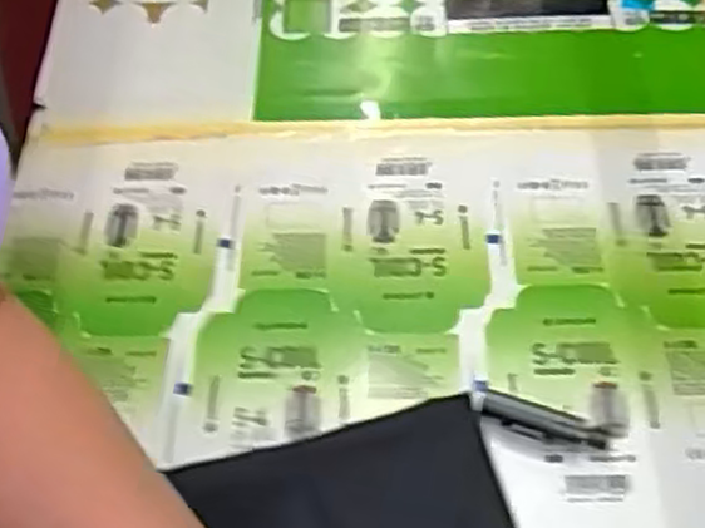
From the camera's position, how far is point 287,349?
1.502 feet

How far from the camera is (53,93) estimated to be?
55.2cm

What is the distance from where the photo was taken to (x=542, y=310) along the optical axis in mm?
465

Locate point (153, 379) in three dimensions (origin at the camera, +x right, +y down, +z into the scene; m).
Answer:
(-0.092, 0.053, 0.453)

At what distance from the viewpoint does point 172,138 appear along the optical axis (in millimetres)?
530

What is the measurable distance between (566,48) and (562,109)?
1.99 inches

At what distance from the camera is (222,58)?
0.566 metres

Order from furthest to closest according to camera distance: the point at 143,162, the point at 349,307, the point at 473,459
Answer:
the point at 143,162 > the point at 349,307 > the point at 473,459

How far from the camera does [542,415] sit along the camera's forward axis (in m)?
0.420

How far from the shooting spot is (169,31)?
0.581 metres

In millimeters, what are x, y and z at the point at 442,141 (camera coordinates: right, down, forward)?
(48, -67, 519)

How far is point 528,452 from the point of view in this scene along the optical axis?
1.400 feet

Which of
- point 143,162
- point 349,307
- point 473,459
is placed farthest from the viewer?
point 143,162

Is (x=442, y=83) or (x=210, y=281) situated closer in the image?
(x=210, y=281)

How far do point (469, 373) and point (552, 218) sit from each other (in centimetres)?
9.8

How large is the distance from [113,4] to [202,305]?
22.8cm

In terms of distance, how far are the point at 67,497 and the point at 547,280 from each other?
0.247 metres

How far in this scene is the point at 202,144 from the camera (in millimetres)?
526

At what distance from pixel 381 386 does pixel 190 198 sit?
148 mm

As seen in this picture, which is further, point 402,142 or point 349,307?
point 402,142

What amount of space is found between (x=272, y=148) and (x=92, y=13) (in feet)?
0.535

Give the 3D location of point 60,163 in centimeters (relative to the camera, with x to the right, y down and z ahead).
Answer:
(-15.9, -5.5, 52.1)

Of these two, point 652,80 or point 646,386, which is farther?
point 652,80
